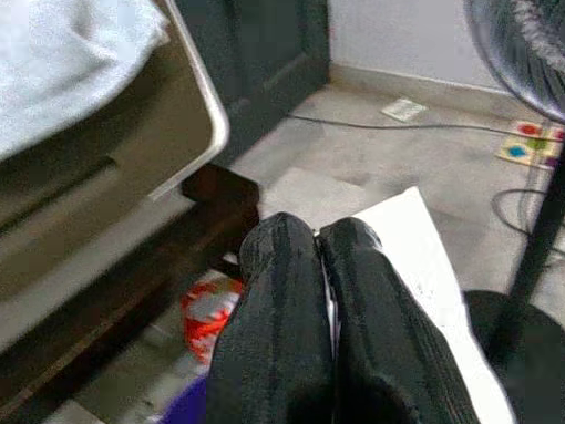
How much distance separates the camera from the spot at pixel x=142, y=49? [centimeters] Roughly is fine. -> 34
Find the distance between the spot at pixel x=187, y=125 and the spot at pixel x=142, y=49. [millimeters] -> 90
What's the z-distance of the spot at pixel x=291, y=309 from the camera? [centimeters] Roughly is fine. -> 7
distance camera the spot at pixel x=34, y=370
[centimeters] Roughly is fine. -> 40
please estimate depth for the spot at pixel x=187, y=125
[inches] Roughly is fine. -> 16
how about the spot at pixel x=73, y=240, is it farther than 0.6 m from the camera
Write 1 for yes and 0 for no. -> 0
